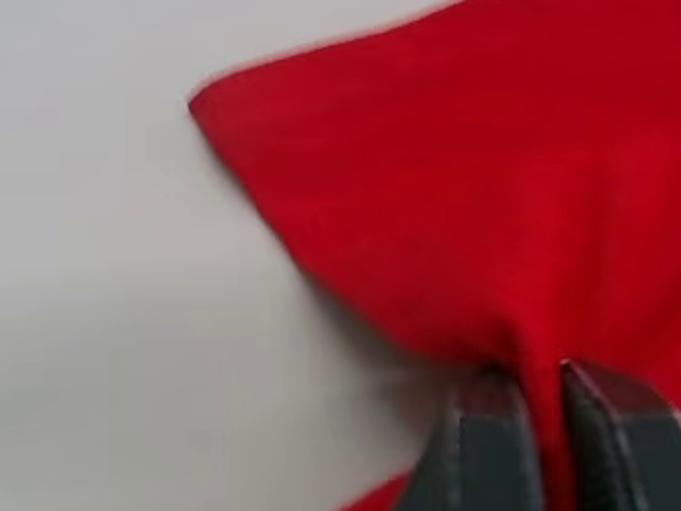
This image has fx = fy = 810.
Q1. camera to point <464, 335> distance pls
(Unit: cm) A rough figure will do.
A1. Maybe 10 centimetres.

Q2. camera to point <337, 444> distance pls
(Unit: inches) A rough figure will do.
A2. About 4 inches from the camera.

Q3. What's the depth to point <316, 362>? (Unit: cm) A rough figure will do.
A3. That's 12 centimetres.

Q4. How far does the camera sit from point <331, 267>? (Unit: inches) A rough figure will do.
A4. Approximately 5 inches.

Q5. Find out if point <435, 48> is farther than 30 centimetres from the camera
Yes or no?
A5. no

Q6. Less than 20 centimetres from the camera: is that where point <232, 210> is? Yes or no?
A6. yes

